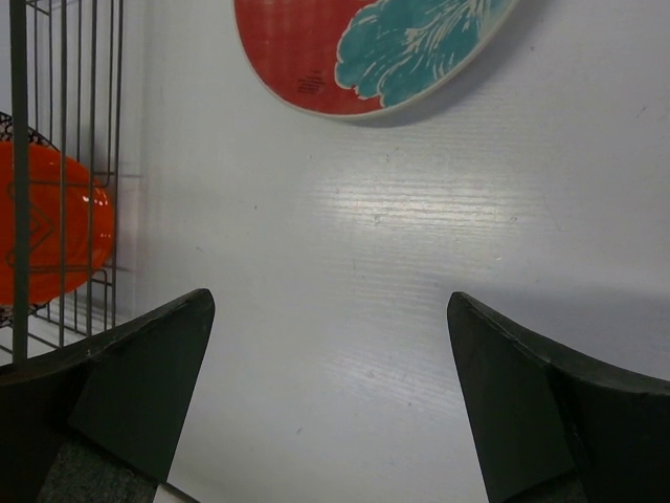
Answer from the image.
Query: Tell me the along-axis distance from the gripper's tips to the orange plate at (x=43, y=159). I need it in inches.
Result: 8.7 inches
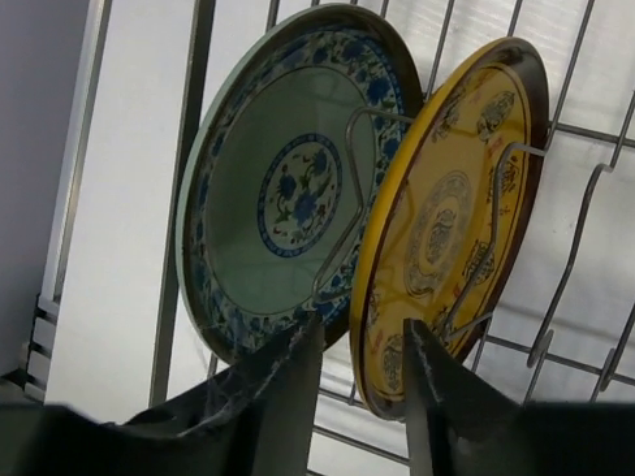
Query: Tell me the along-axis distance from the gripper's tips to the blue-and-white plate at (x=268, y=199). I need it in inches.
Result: 2.6 inches
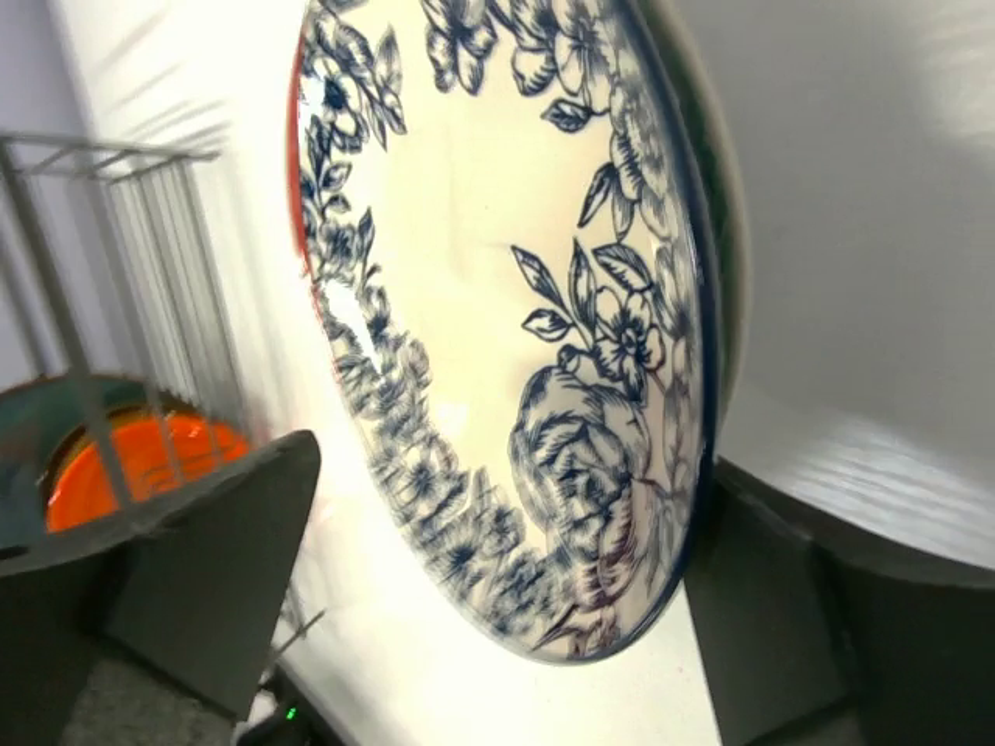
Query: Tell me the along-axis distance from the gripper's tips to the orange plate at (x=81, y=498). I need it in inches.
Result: 4.7 inches
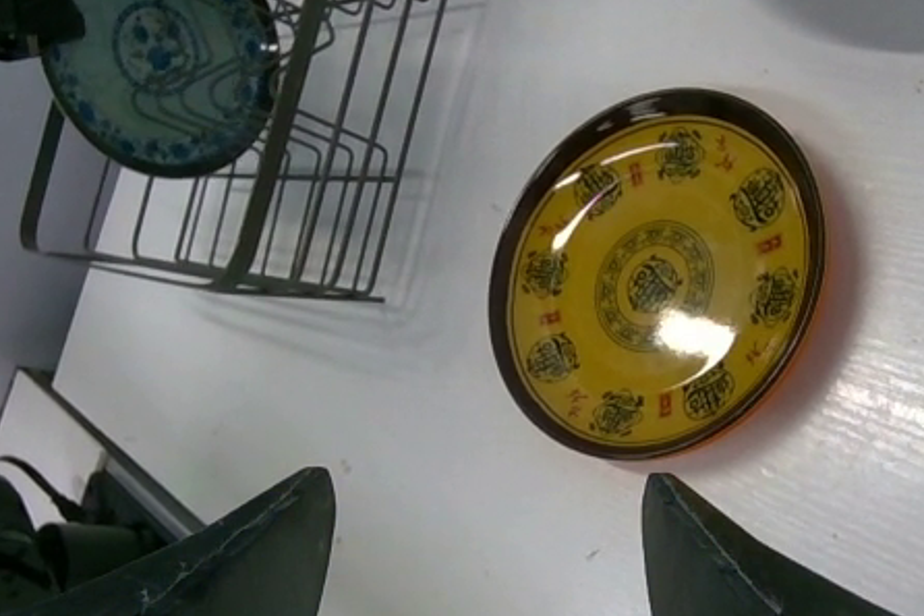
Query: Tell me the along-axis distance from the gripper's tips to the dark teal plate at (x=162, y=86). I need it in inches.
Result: 12.8 inches
